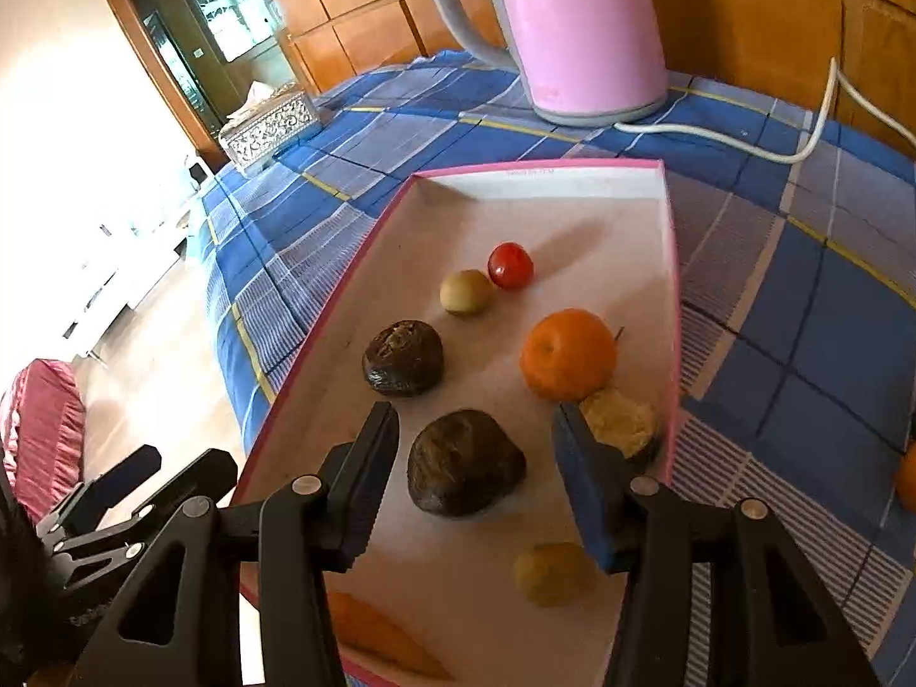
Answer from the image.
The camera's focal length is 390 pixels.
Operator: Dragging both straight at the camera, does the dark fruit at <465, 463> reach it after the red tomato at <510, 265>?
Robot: no
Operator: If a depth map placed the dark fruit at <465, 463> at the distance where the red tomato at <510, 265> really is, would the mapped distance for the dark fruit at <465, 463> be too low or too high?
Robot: too high
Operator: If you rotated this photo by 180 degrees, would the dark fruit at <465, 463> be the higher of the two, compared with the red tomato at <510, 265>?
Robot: yes
